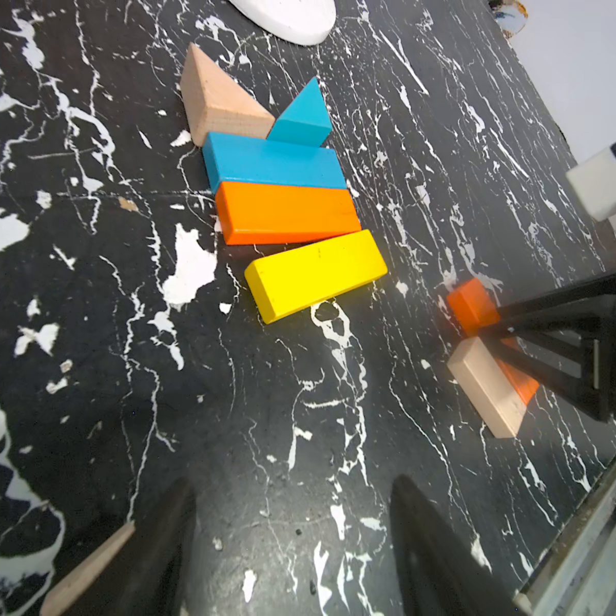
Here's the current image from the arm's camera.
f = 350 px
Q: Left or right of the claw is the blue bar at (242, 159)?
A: left
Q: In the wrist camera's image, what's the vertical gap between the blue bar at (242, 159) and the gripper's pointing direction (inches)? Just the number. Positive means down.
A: -2.6
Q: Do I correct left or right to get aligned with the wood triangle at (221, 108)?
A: left
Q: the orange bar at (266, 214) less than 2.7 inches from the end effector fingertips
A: no
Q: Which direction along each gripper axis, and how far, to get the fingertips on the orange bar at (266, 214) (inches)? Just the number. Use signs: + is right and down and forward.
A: -0.6, -1.6, 4.9
